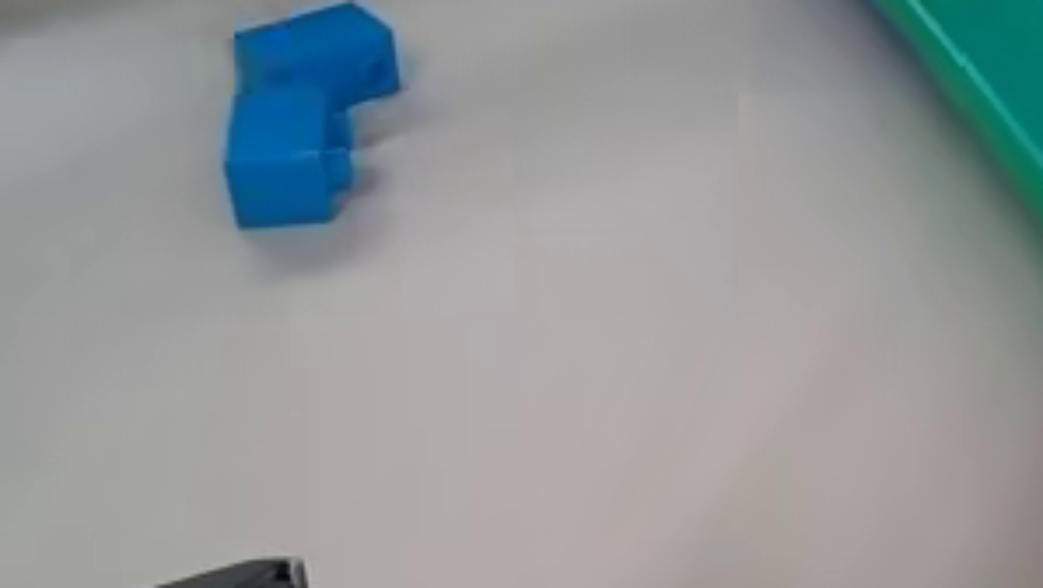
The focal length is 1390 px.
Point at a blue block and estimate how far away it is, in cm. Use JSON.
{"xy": [337, 50], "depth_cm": 30.0}
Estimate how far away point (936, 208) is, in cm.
27.6
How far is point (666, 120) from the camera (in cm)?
30.2
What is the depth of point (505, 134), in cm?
29.8
